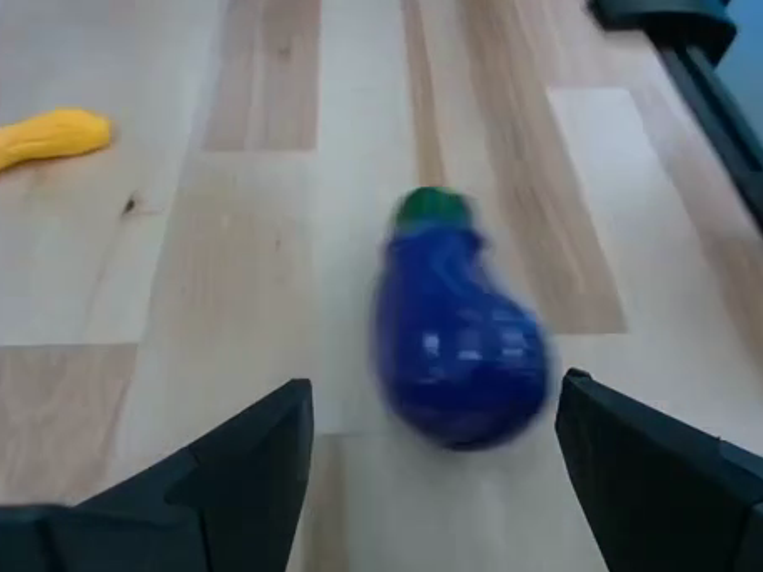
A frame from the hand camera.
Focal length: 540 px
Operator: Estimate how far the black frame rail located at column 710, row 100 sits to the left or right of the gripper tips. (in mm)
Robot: 118 mm right, more or less.
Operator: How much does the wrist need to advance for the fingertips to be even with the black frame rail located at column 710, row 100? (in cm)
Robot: 12.8 cm forward.
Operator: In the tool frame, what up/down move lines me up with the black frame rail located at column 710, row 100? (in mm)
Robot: You'd move 59 mm up.
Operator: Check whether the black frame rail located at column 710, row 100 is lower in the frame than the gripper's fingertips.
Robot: No.
